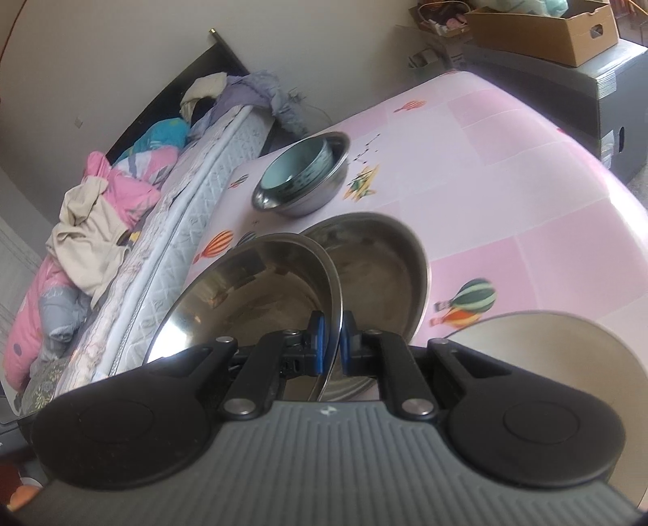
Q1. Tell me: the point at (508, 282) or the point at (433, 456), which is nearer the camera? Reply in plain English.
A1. Measured from the camera, the closer of the point at (508, 282) and the point at (433, 456) is the point at (433, 456).

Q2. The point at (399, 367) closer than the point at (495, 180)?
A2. yes

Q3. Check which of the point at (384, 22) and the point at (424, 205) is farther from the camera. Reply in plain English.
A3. Comparing the point at (424, 205) and the point at (384, 22), the more distant object is the point at (384, 22).

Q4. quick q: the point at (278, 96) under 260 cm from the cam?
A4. yes

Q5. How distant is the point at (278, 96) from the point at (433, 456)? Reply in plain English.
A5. The direct distance between the point at (433, 456) and the point at (278, 96) works out to 168.3 cm.

